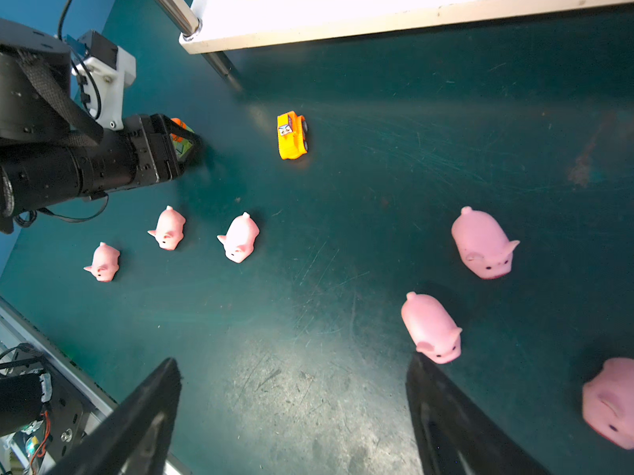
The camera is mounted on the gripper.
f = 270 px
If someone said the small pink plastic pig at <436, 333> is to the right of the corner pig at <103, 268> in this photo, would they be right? yes
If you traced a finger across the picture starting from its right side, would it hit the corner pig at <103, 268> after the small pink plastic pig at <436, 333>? yes
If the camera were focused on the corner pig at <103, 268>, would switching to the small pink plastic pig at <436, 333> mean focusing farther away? no
